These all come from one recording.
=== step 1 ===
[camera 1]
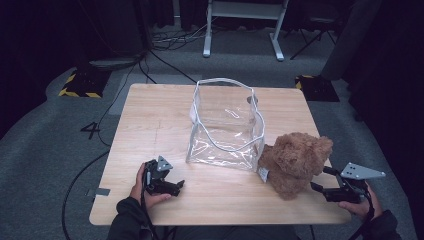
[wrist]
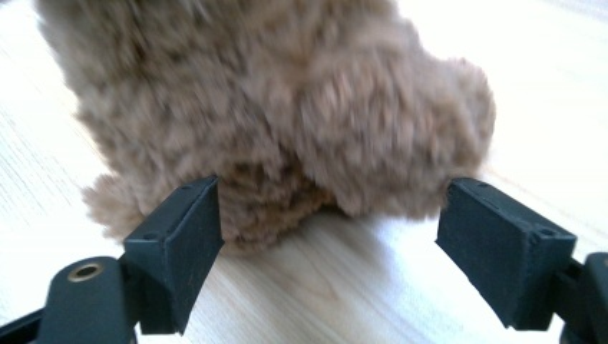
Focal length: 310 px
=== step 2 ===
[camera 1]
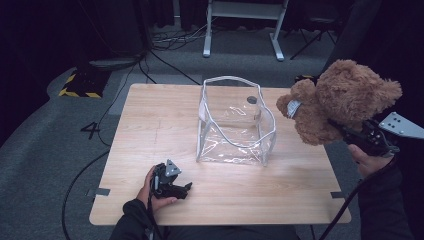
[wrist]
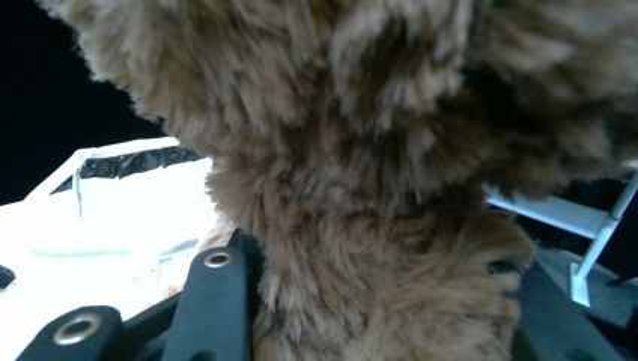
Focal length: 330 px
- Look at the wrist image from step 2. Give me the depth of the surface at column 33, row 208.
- ~0.561 m
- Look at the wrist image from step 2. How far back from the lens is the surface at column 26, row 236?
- ~0.492 m
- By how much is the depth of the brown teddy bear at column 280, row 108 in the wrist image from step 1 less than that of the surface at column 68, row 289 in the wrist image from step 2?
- 0.325 m
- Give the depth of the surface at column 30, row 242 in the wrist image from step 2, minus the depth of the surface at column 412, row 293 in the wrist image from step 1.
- 0.321 m
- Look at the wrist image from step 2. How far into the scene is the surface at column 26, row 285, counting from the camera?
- ~0.414 m
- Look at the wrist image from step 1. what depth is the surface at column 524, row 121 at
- ~0.234 m
